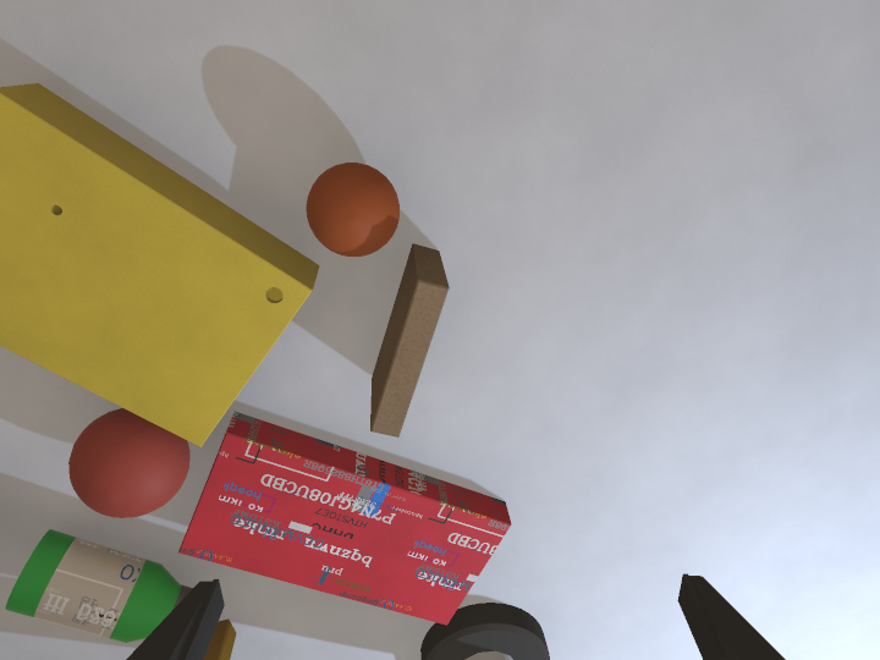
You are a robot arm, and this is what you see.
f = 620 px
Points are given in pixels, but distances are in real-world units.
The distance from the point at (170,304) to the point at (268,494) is 125 mm.
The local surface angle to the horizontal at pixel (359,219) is 10 deg.
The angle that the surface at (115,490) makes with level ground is 9 deg.
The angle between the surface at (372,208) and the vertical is 60 deg.
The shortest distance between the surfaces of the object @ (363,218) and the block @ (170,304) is 17 mm.
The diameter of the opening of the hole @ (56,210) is 4 mm.
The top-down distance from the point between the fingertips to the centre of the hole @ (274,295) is 67 mm.
